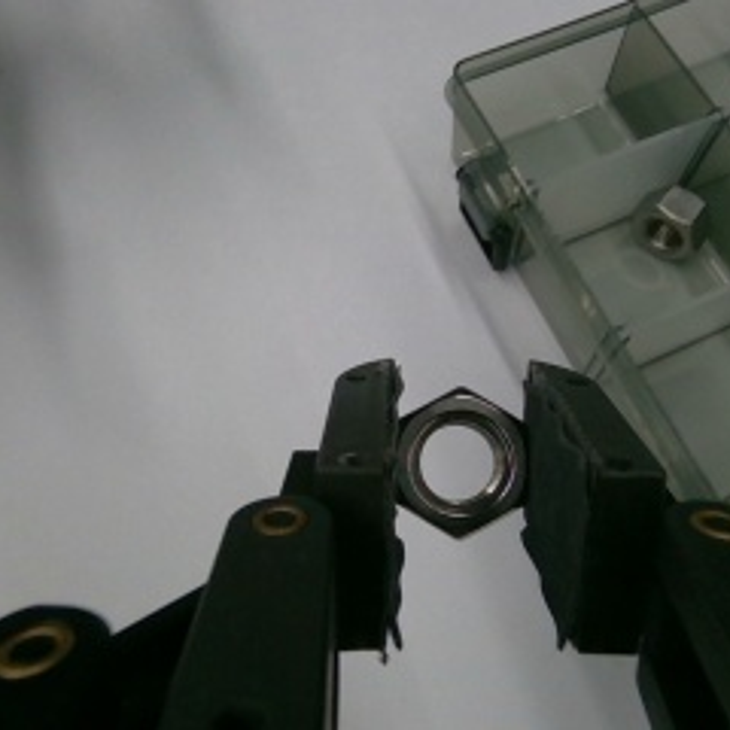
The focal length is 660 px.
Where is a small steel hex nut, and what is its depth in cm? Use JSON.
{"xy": [670, 220], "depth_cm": 20.1}
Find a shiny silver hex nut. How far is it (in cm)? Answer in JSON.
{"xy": [460, 409], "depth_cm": 9.0}
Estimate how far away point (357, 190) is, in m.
0.233
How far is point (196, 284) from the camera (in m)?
0.222
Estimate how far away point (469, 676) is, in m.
0.175
